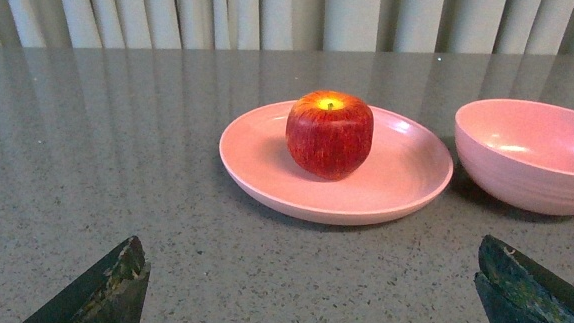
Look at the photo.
To keep a napkin apart from the plate at (407, 167), which side of the photo, left or right, should it be placed on? left
If the image were cropped to keep only x < width / 2, would the part of the plate at (407, 167) be cut out? yes
